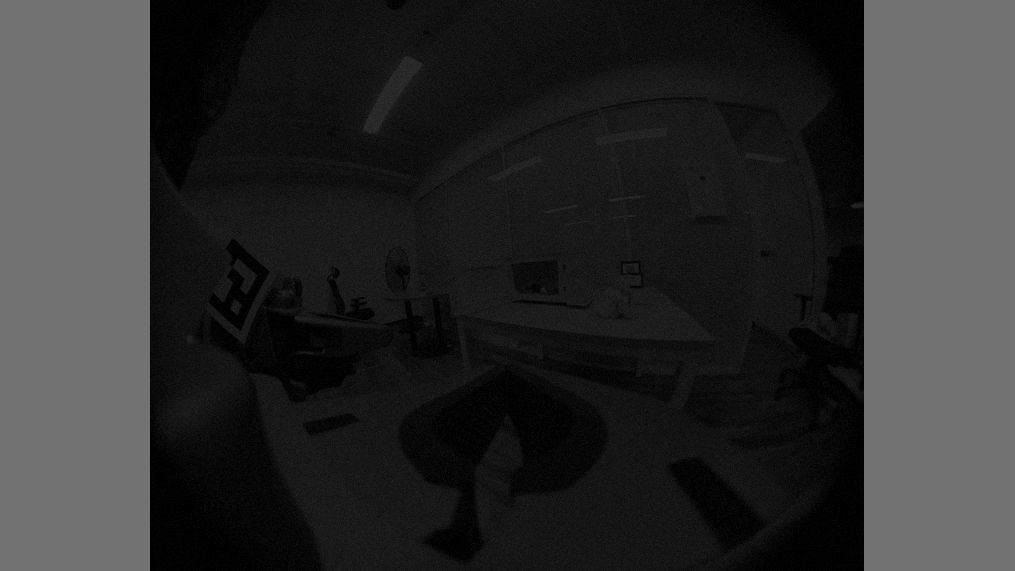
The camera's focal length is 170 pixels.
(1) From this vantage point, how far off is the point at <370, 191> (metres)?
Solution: 2.31m.
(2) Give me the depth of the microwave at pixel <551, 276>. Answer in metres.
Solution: 1.00m.
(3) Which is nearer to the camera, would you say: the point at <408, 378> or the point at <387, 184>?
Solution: The point at <408, 378>.
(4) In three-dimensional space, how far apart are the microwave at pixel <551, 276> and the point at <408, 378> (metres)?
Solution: 1.52m.
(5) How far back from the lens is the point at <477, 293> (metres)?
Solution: 0.80m.
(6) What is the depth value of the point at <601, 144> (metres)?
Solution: 1.07m.
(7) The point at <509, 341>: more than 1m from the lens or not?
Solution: Yes.
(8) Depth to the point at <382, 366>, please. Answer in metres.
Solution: 1.46m.
